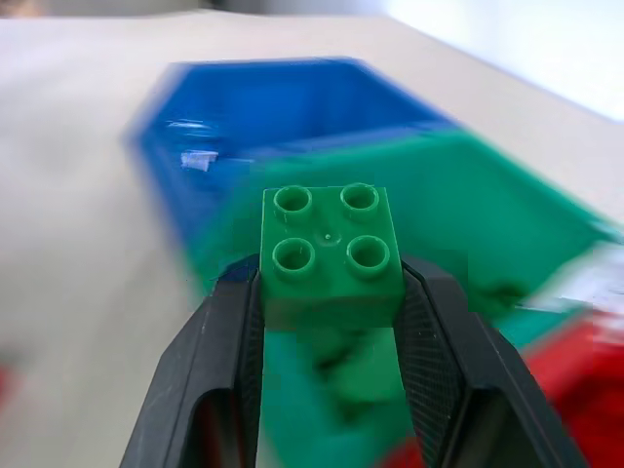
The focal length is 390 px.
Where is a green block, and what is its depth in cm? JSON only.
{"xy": [330, 262], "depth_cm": 8.7}
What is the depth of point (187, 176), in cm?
21.7
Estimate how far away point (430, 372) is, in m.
0.067
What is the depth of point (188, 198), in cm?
20.4
